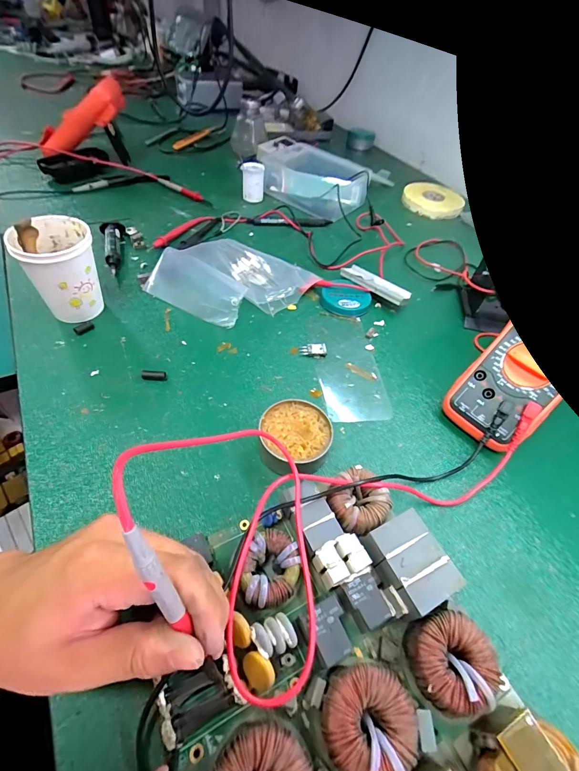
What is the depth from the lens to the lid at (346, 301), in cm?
46.8
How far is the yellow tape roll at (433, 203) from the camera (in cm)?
68.4
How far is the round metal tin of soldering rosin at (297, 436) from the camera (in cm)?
31.9
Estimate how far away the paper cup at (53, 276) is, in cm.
38.6
